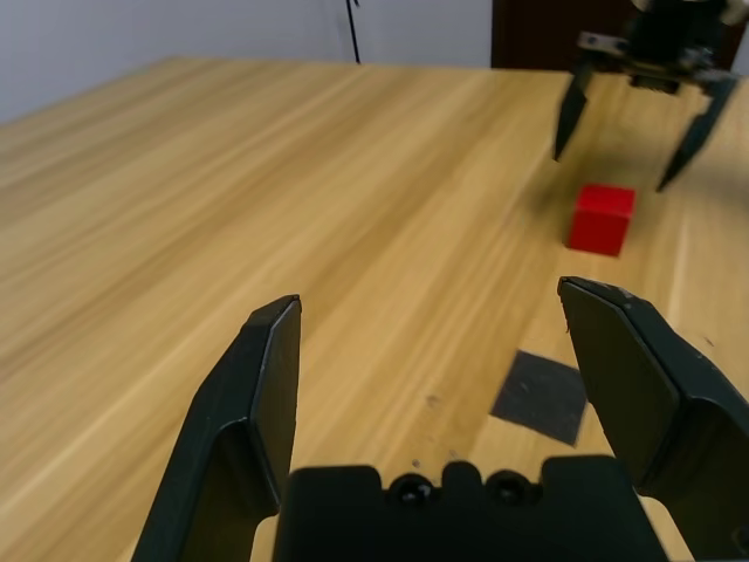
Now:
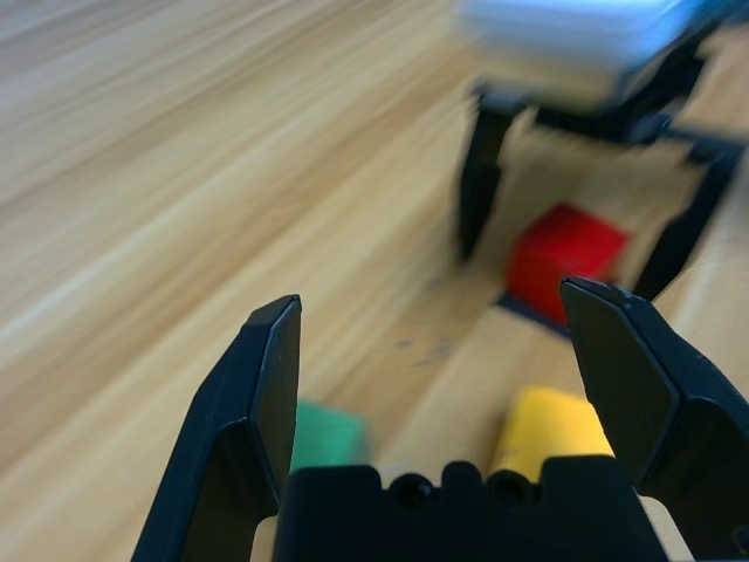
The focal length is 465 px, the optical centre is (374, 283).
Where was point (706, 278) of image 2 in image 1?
hidden
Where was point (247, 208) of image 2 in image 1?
hidden
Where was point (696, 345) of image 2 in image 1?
hidden
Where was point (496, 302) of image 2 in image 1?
[494, 407]
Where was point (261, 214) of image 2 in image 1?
hidden
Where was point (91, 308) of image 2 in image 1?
[105, 459]
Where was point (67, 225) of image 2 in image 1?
[71, 374]
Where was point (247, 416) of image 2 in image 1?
on the gripper
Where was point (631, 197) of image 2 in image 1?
hidden
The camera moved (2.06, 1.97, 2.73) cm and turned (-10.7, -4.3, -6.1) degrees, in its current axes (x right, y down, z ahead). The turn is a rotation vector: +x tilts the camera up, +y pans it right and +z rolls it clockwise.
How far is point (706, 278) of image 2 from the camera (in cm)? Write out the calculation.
Same point in image 1: hidden, so can't triangulate
Depth ≈ 25.0 cm
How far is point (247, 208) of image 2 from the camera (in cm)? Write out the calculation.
Same point in image 1: hidden, so can't triangulate
Depth ≈ 31.3 cm
